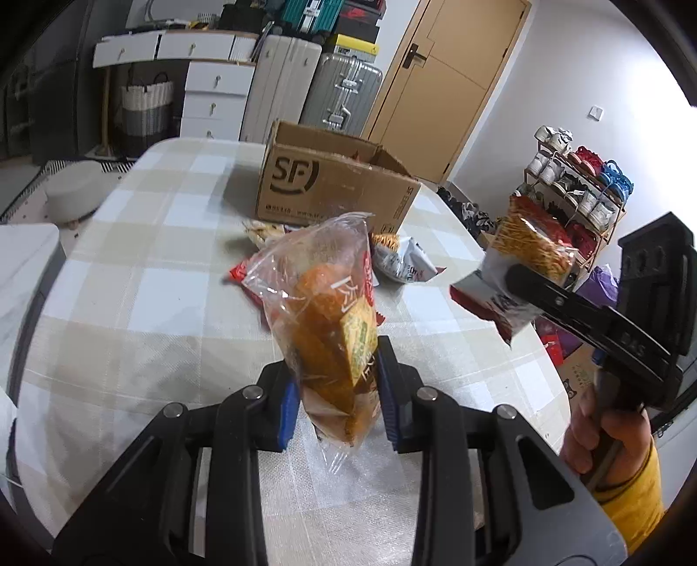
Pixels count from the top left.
the surface at x=234, y=114 behind the open cardboard box marked SF at pixel x=331, y=187 (depth) - 96.6 cm.
how much farther the surface at x=458, y=88 is than the surface at x=343, y=467 - 171.8 cm.
camera depth of the surface at x=191, y=206 - 35.2 cm.
the surface at x=161, y=280 or the surface at x=408, y=152 farther away - The surface at x=408, y=152.
the surface at x=243, y=343 distance to camera - 24.2 cm.
3D distance between the surface at x=458, y=88 and the open cardboard box marked SF at pixel x=331, y=187 - 251.5 cm.
